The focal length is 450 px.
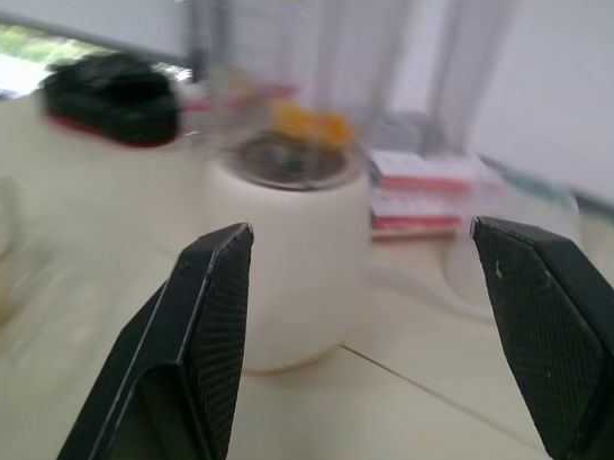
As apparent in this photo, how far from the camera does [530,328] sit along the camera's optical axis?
0.247ft

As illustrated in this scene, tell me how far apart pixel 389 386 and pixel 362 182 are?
0.152 m

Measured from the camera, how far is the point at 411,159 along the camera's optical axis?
1.772ft

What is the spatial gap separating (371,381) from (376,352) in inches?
1.09

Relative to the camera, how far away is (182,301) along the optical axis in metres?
0.067

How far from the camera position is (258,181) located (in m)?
0.271

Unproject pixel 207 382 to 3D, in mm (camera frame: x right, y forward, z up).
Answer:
(-15, 66, -23)

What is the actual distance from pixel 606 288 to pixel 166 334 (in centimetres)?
6.4

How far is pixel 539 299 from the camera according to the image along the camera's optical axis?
0.071m

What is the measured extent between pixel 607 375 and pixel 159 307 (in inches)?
2.47

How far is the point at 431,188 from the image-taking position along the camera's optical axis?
1.659ft

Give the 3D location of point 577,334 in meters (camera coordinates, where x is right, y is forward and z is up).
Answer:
(0.038, 0.062, -0.015)

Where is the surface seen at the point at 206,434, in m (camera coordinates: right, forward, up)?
(-0.015, 0.066, -0.030)

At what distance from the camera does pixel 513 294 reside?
3.21 inches

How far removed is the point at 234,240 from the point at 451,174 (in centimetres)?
48.2

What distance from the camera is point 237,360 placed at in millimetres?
82

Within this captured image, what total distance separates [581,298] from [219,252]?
0.186ft

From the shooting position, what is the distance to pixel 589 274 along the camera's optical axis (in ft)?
0.222
